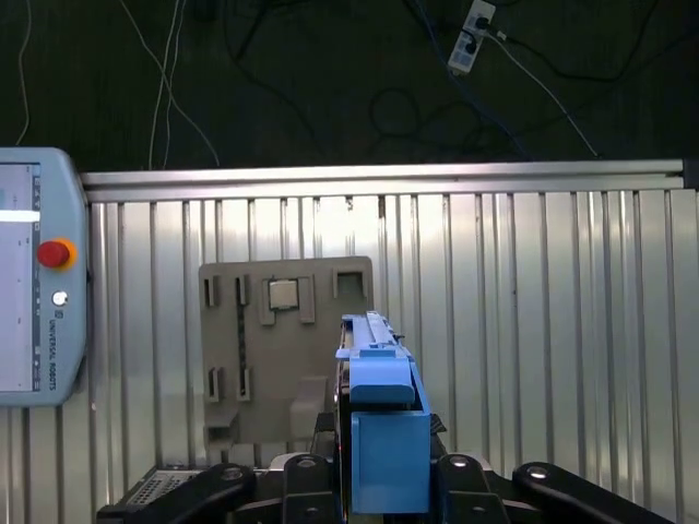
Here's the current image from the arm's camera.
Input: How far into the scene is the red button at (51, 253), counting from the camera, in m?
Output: 0.47 meters.
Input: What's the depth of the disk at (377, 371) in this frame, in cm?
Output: 12 centimeters.
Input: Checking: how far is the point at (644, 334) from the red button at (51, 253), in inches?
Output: 28 inches.
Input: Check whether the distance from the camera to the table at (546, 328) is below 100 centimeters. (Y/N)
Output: Y.
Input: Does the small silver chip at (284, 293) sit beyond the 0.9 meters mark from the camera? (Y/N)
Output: N.
